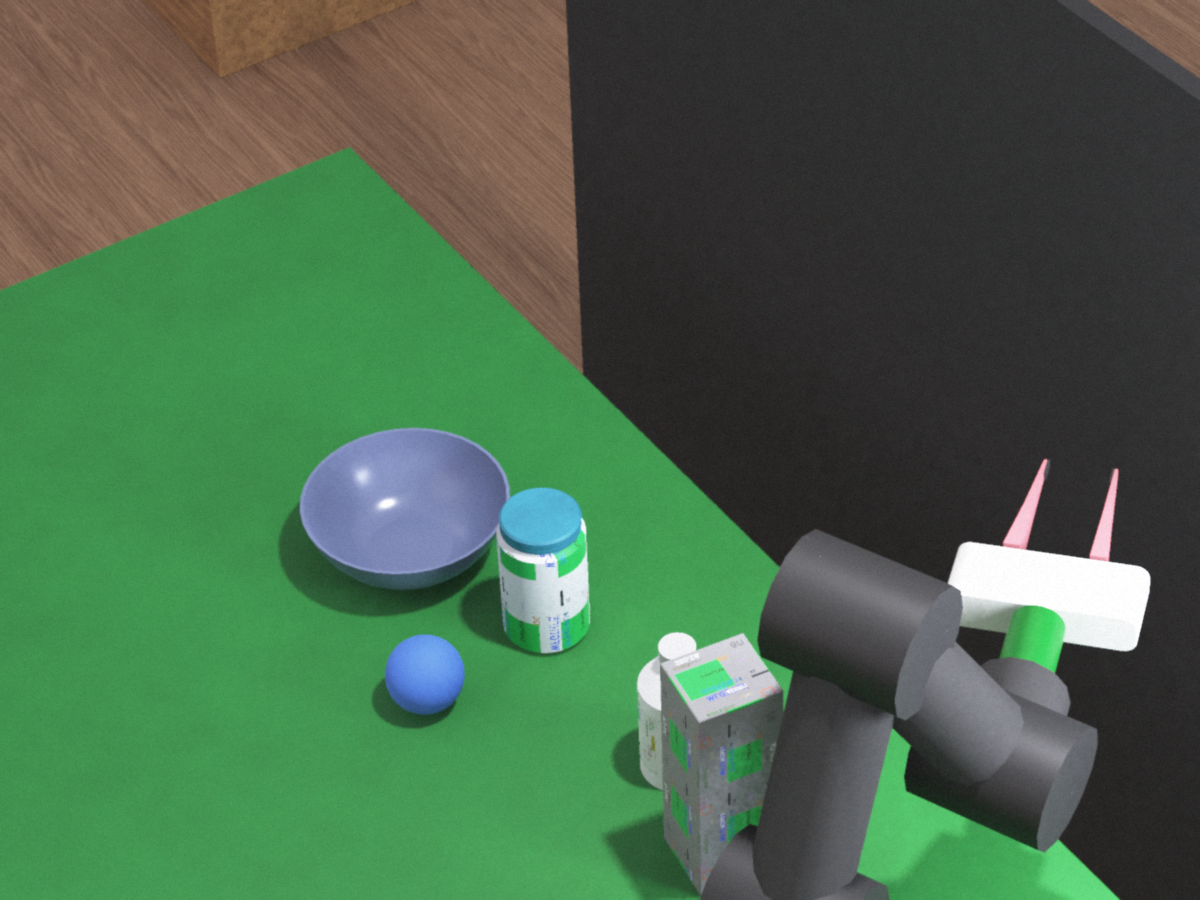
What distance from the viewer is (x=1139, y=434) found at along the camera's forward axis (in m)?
2.462

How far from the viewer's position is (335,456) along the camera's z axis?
254.9 centimetres

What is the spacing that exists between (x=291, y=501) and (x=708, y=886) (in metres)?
0.690

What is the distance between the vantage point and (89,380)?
2.728m

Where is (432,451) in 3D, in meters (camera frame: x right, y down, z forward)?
(-0.151, 0.001, 2.573)

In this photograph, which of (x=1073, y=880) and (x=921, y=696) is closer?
(x=921, y=696)

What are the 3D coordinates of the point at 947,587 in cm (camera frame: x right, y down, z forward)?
(23.9, 9.5, 196.0)

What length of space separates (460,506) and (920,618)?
0.721 metres

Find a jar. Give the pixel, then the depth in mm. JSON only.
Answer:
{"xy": [543, 570], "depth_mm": 2373}

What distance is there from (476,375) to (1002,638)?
0.585 m

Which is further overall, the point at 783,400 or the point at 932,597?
the point at 783,400

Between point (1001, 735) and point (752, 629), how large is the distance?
445 mm

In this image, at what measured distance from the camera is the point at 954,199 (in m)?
2.562

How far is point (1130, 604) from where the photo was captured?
2193 millimetres

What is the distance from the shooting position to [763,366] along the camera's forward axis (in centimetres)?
301.5

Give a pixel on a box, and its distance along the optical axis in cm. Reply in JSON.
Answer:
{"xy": [715, 748], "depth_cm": 213.9}

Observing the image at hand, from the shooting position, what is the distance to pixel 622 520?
256.6 centimetres

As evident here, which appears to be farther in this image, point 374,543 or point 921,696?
point 374,543

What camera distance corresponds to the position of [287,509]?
2.589 m
